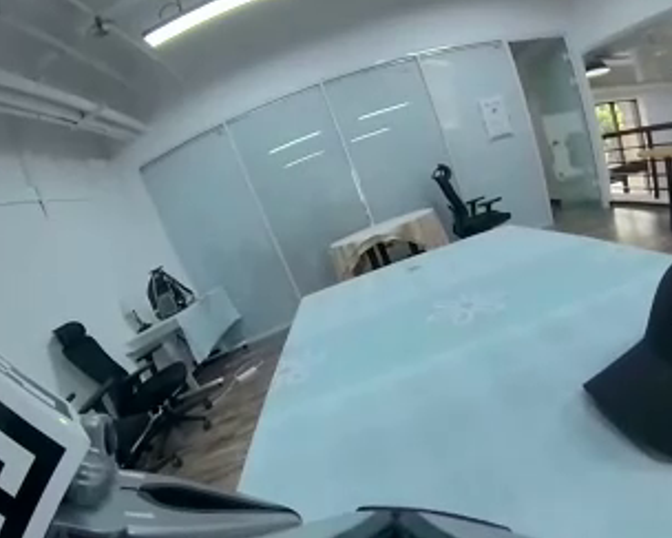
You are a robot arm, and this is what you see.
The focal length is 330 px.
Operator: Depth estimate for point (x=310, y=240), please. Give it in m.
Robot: 3.736 m.
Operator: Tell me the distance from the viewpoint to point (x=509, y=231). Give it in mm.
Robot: 1074 mm.
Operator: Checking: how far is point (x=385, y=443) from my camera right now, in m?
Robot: 0.339 m.
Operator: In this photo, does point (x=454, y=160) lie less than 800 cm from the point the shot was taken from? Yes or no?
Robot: Yes.
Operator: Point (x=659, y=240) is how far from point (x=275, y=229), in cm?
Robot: 374.4 cm.
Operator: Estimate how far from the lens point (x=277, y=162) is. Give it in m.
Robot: 3.617 m.
